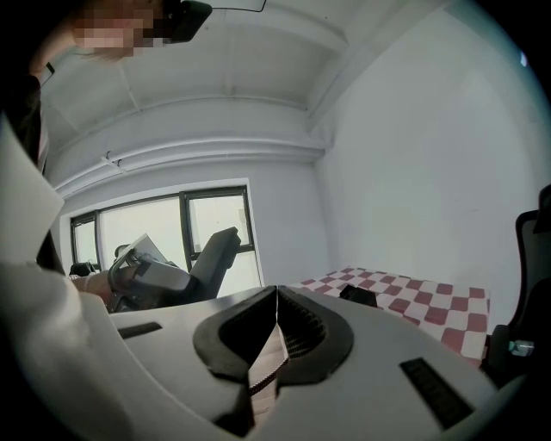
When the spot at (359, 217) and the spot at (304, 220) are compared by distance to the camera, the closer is the spot at (359, 217).
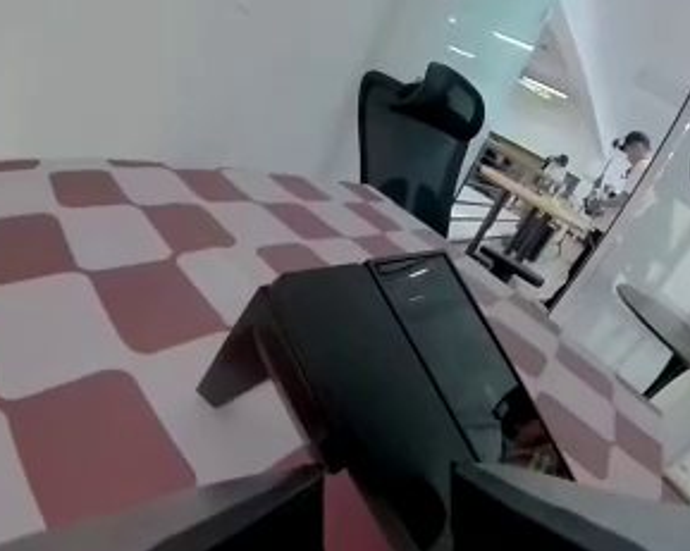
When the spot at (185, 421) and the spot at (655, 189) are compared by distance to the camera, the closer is the spot at (185, 421).
